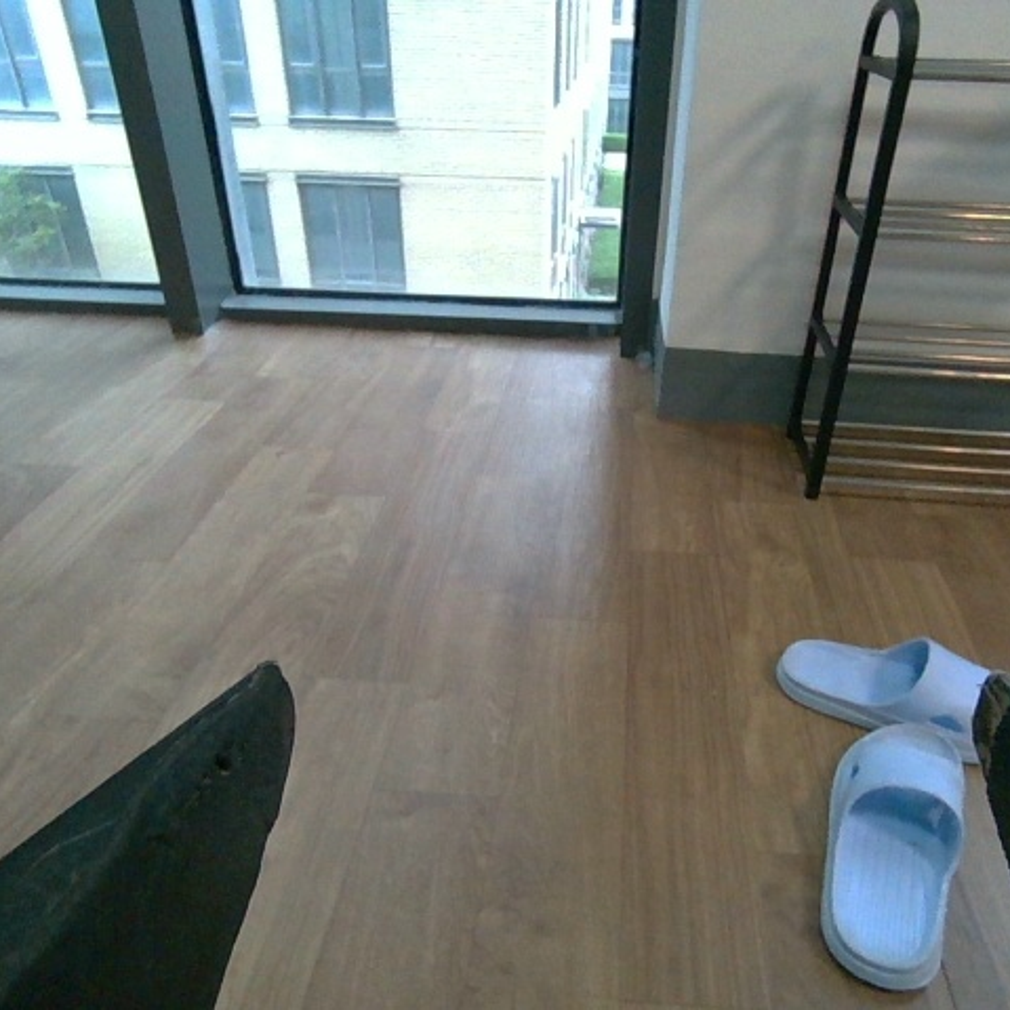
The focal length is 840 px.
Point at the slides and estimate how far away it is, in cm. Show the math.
Pixel: (895, 853)
Edges: (827, 851), (959, 862)
Apparent size = sqrt((959 - 827)^2 + (862 - 851)^2) = 132 px
Actual size ≈ 9.3 cm
Depth = focal length * actual size / apparent size = 840 * 9.3 / 132 = 59.2 cm
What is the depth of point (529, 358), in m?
1.48
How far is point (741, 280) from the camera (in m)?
1.19
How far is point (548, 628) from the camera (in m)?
0.87
